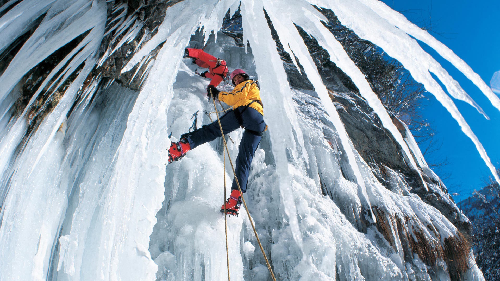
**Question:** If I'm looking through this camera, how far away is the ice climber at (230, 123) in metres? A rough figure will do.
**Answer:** 3.2

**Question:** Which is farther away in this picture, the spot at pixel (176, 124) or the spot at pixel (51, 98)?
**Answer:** spot at pixel (176, 124)

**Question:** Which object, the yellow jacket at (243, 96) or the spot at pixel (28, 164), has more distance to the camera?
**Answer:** yellow jacket at (243, 96)

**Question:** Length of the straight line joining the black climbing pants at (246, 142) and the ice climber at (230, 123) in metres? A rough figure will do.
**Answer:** 0.3

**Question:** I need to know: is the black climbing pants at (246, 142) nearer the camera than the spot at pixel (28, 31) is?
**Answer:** no

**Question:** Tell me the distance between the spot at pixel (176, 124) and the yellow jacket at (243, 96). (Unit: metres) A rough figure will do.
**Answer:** 1.0

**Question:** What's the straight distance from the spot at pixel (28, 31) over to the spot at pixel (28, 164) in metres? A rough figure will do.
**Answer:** 0.9

